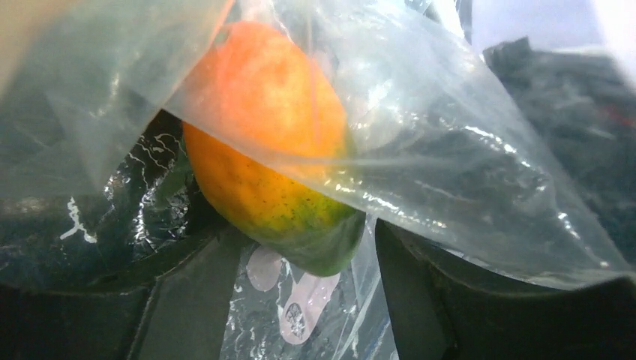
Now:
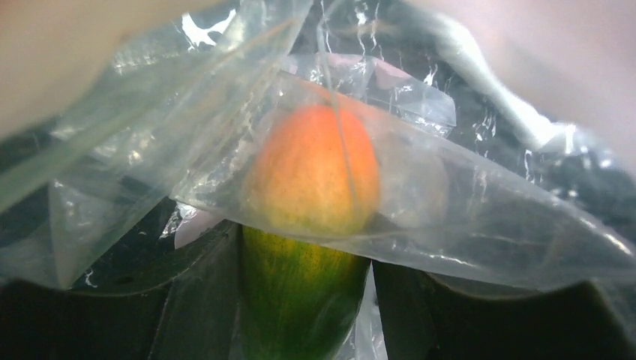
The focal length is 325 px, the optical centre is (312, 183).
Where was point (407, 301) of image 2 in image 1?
on the gripper
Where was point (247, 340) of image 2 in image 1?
moved
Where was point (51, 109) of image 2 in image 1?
out of view
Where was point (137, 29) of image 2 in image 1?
out of view
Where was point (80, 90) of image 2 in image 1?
out of view
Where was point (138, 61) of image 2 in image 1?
out of view
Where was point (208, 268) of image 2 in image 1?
on the gripper
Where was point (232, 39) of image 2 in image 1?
out of view
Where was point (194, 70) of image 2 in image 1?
out of view
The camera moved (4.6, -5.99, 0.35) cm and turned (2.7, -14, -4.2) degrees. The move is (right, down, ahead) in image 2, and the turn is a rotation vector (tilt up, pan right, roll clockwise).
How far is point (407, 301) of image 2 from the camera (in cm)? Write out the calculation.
In image 1: it moves with the camera, so can't triangulate
Depth by eye ≈ 7.7 cm
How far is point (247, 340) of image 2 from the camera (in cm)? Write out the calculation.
In image 1: it moved, so can't triangulate
Depth by eye ≈ 11.1 cm
